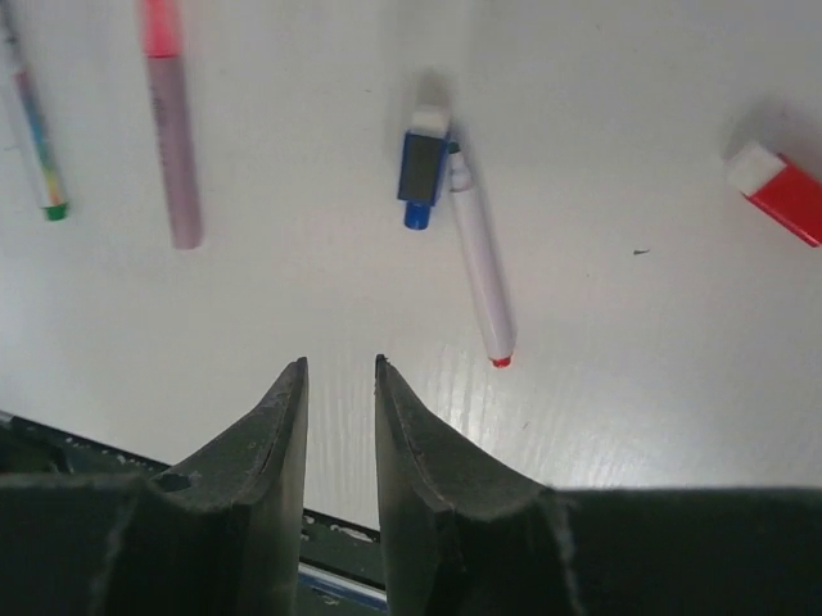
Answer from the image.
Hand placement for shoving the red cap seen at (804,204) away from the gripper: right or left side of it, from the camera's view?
Left.
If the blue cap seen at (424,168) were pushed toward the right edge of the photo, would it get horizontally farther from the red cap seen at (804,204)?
No.
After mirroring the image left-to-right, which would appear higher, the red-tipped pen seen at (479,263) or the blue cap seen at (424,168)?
The blue cap.
